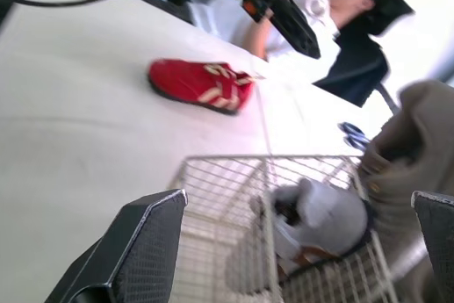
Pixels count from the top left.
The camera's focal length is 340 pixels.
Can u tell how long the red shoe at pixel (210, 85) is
about 15.2 centimeters

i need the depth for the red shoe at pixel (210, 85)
about 51.3 centimeters

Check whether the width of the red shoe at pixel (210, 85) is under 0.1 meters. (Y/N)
Y

